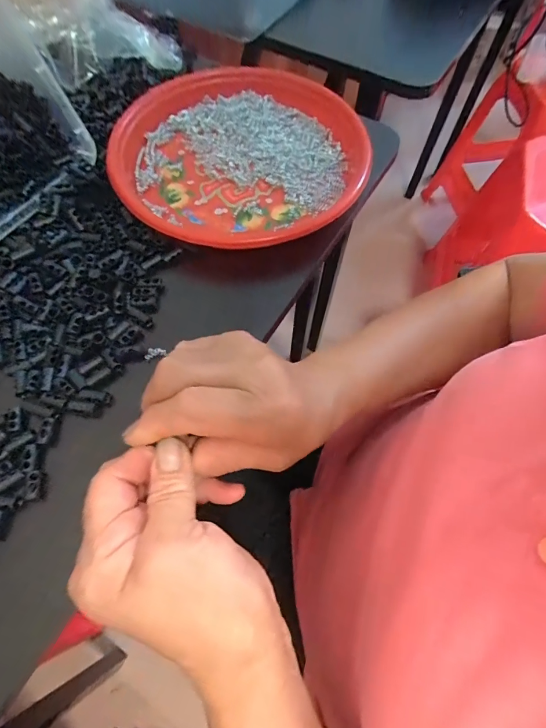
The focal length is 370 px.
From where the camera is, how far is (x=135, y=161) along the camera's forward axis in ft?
1.185

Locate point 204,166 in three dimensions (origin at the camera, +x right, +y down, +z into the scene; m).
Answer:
(-0.066, -0.193, 0.362)

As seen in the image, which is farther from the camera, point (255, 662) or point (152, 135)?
point (152, 135)

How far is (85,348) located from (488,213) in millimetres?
1261

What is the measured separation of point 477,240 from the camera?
4.009ft

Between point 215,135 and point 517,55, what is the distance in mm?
1006

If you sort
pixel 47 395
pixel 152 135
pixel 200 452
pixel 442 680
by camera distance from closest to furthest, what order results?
pixel 442 680 → pixel 200 452 → pixel 47 395 → pixel 152 135

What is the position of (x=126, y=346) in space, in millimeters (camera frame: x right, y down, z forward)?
(-110, -13, 278)

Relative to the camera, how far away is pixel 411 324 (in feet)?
1.024

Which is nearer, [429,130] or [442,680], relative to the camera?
[442,680]

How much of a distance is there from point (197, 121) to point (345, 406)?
0.341 m

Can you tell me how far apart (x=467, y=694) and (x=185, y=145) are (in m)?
0.450

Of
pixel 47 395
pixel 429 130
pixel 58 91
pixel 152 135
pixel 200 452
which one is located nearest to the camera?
pixel 200 452

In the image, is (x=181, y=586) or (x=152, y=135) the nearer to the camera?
(x=181, y=586)

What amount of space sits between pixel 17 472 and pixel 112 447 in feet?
0.196

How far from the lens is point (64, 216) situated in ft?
1.017

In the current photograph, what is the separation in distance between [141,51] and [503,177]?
1014mm

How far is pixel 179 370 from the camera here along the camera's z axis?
0.619ft

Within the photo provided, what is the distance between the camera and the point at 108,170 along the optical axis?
332mm

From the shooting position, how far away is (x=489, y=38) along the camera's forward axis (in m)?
1.349

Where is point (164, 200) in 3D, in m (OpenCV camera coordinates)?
(-0.102, -0.153, 0.348)

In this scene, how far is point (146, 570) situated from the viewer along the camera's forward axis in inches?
5.92

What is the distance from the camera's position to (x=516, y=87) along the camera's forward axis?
1.011 m
